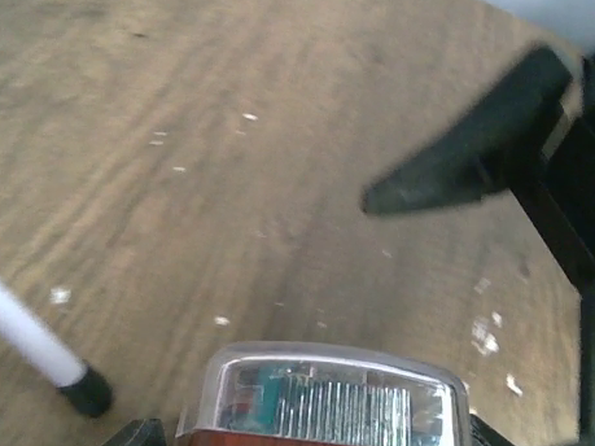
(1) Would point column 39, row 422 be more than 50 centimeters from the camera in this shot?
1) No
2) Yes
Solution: 1
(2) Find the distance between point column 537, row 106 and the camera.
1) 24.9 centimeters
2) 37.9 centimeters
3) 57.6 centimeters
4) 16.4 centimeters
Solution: 4
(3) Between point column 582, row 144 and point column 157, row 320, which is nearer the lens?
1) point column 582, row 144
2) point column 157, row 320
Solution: 1
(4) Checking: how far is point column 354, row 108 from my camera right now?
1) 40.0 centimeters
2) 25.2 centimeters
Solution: 1
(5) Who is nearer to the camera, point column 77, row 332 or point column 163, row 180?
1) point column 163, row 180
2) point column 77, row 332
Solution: 2
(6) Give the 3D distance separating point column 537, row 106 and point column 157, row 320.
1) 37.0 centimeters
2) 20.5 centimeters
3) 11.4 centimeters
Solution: 2
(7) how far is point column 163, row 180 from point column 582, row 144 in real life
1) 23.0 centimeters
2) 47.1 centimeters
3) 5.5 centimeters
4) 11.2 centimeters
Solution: 1
